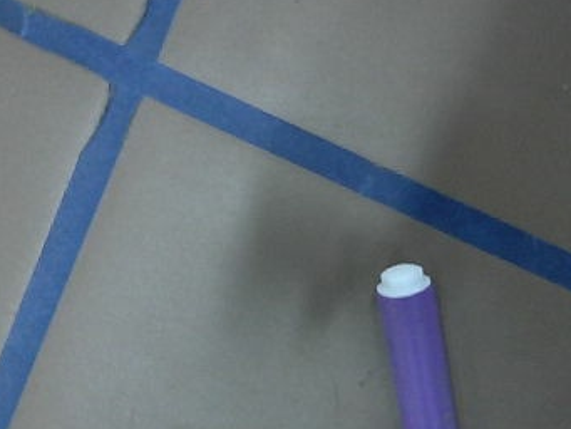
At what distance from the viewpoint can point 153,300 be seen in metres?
0.222

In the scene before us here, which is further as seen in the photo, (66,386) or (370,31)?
(66,386)

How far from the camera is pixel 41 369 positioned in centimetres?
23.0

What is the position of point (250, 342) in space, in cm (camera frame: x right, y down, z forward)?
(-1.0, 3.6, 22.1)

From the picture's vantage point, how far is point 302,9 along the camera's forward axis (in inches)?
7.93

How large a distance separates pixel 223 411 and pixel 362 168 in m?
0.081

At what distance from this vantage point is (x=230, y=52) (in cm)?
20.6

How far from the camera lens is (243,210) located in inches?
8.41

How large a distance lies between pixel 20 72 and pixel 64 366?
0.082 meters

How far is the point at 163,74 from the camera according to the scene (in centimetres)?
20.9

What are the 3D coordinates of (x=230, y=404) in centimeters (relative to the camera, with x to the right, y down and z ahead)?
(-1.5, 5.4, 22.5)

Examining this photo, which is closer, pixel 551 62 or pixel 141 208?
pixel 551 62

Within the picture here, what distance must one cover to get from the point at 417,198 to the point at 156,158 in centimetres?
7.1

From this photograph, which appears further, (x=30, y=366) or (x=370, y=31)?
(x=30, y=366)

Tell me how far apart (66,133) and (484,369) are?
131mm

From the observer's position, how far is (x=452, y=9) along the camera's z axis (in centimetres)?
19.7

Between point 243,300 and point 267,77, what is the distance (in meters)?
0.062

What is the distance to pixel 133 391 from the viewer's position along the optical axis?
8.96 inches

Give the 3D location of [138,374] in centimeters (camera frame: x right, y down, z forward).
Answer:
(-4.1, 4.5, 22.6)

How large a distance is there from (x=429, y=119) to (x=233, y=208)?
58 millimetres

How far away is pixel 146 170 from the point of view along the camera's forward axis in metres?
0.215
